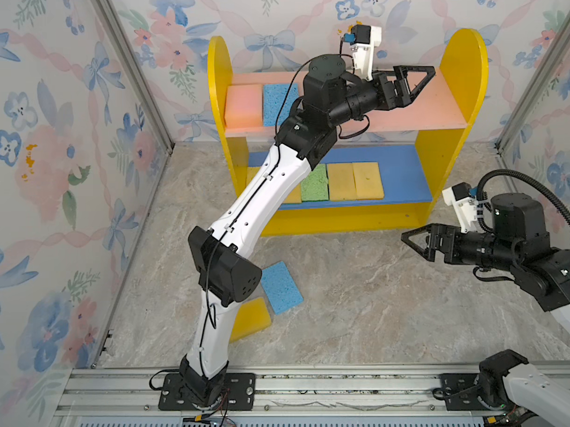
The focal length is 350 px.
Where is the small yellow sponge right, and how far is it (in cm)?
(368, 182), 92.2 cm
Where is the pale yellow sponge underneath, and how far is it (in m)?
(342, 184), 0.917 m
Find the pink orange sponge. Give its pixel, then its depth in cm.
(245, 102), 70.5 cm
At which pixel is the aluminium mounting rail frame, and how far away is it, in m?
(295, 402), 0.746 m
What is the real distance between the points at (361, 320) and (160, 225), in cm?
63.9
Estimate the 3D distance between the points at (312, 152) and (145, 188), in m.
0.806
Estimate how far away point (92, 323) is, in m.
0.849
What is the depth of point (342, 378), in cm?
78.5
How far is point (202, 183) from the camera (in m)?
1.125
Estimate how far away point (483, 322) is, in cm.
85.4
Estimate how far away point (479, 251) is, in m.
0.578
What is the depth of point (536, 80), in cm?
104.0
